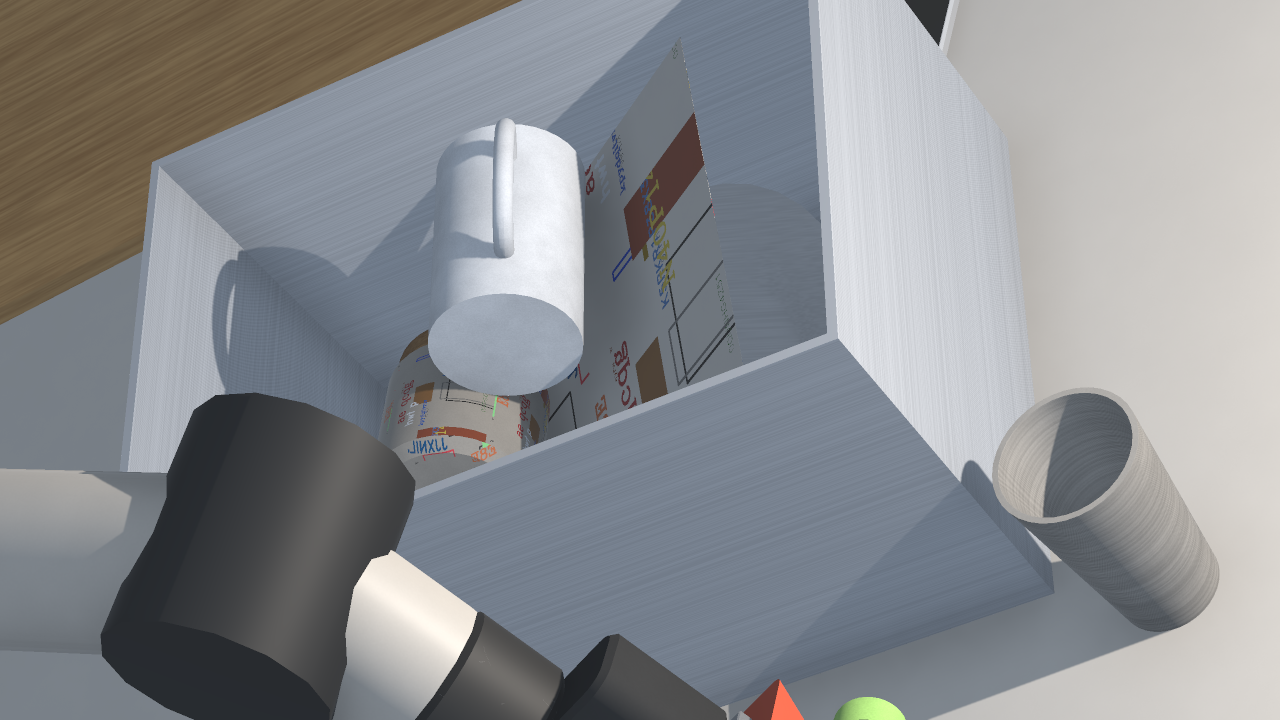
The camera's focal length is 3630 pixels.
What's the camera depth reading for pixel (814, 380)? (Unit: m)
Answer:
1.62
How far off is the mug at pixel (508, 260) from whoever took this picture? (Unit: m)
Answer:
1.77
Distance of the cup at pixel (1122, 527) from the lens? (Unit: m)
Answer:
1.62
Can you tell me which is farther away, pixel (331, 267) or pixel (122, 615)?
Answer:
pixel (331, 267)
